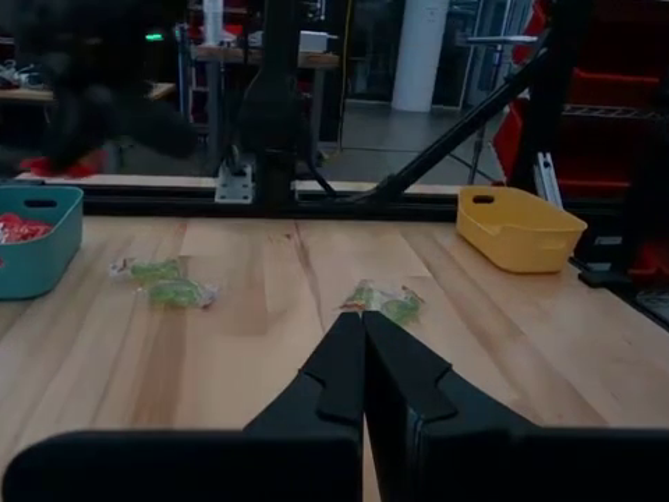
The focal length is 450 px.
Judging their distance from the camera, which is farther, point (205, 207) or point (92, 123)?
point (205, 207)

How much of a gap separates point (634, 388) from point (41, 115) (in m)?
2.808

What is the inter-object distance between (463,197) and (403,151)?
391.5 cm

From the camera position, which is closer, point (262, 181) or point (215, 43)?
point (262, 181)

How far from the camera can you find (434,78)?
5.471 m

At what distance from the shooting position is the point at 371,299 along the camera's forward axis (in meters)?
0.441

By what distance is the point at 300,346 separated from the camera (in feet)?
1.200

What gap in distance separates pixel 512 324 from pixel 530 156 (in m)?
0.327

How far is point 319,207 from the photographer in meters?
0.625

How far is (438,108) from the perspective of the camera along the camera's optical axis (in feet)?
18.741

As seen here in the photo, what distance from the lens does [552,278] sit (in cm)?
52.7

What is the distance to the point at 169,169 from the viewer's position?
120.53 inches

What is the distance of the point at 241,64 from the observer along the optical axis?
230.1cm

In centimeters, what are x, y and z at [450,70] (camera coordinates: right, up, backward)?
(141.2, 220.1, -557.5)

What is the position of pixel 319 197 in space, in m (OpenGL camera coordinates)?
(-0.022, 0.078, -0.659)

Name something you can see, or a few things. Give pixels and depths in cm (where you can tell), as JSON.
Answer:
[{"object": "yellow bin", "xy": [519, 227]}, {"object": "bench", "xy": [212, 364], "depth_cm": 33.5}]

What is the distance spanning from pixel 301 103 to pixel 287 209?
13.9 cm

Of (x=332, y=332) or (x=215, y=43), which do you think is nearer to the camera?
(x=332, y=332)
